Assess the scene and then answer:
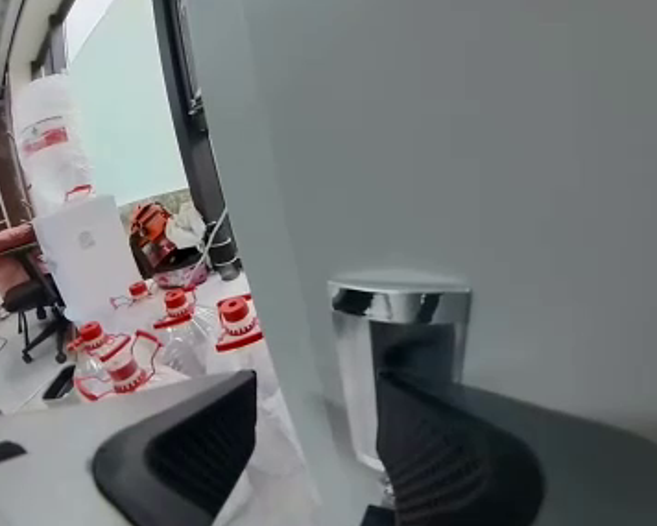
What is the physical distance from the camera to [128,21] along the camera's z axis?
1.020 meters

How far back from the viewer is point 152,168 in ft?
4.592

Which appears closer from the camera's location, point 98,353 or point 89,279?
point 98,353

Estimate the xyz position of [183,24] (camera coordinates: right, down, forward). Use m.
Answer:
(-0.627, -1.040, 0.871)

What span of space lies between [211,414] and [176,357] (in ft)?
2.264

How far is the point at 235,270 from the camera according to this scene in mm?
1214

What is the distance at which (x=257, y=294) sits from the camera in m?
0.110

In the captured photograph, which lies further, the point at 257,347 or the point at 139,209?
the point at 139,209

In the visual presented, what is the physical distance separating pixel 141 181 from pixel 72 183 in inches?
31.32

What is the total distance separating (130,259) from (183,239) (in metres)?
0.247

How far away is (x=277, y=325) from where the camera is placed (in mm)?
112

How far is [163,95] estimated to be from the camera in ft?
3.708

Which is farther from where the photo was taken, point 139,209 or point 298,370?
point 139,209

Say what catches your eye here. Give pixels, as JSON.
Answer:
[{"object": "chrome handle", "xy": [399, 329]}, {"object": "locker door", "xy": [563, 107]}]

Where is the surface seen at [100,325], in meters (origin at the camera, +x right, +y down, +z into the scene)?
(-0.727, 0.218, 0.729)

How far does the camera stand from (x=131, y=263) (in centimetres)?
95.8

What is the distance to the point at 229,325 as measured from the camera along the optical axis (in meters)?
0.617

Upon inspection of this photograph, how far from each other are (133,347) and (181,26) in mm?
1288
